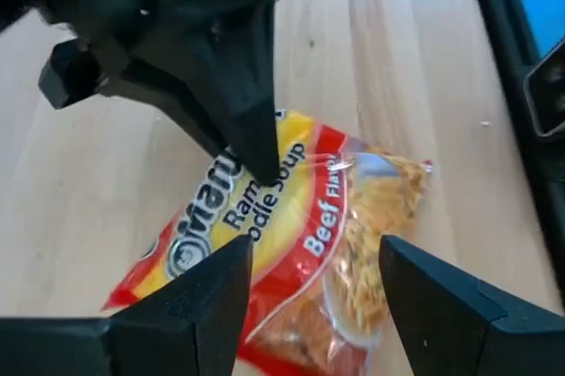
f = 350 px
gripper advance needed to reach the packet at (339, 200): 0.05 meters
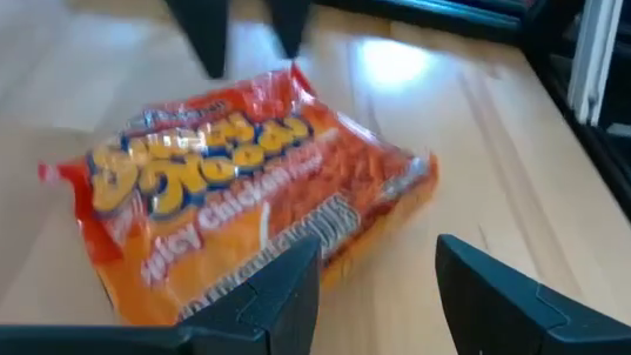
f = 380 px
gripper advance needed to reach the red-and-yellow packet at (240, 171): 0.07 meters
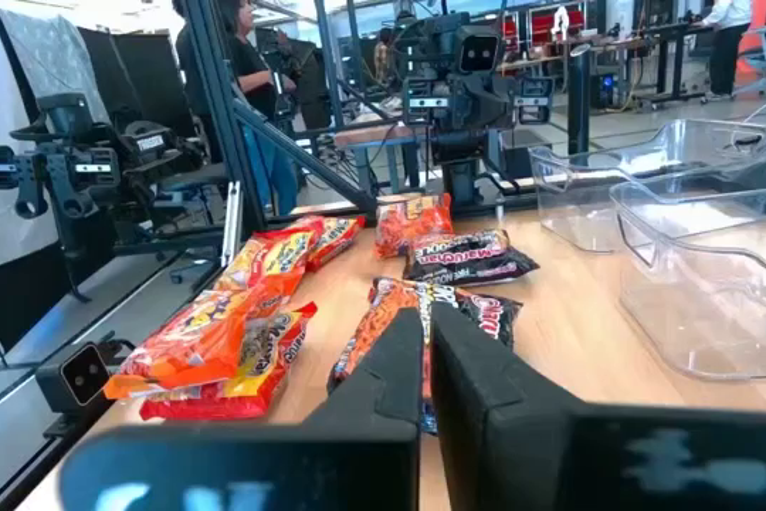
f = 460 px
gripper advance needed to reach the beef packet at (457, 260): 0.38 meters
